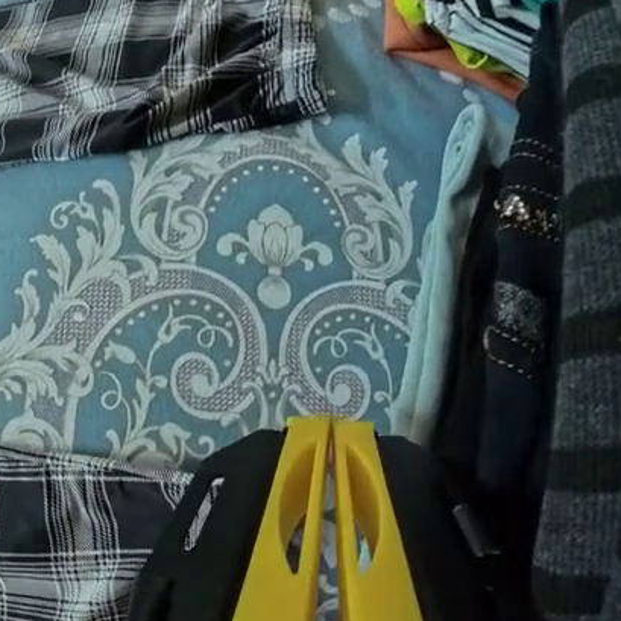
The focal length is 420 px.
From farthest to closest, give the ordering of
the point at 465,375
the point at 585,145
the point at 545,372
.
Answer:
the point at 465,375, the point at 545,372, the point at 585,145

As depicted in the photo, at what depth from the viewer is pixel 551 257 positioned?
142mm

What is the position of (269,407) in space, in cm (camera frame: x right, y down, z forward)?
(-2.4, 5.4, 23.6)

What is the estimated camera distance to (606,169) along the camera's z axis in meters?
0.079

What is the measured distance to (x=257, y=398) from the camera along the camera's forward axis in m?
0.236

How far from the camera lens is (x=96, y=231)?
0.809 ft

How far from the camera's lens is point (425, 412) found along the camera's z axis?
0.648 feet

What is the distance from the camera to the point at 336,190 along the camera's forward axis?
0.276 metres

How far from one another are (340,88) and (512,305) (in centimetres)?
23.1

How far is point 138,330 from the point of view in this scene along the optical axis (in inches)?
9.26

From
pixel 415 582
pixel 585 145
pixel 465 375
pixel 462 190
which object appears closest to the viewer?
pixel 415 582

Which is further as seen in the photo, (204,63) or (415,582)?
(204,63)

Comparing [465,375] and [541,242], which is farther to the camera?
[465,375]

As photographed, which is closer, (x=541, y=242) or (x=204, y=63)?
(x=541, y=242)

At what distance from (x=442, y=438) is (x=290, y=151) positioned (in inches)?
7.88

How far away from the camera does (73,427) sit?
21.5 cm

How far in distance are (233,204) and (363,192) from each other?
83mm

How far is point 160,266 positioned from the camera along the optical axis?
0.811 feet

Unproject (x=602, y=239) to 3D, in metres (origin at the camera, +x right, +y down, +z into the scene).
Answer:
(0.060, -0.019, 0.078)

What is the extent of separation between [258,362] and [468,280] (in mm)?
122

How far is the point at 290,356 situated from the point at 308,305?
1.26 inches

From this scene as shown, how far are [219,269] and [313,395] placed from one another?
0.092 metres

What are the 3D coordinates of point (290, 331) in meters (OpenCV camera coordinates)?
(-0.011, 0.012, 0.249)
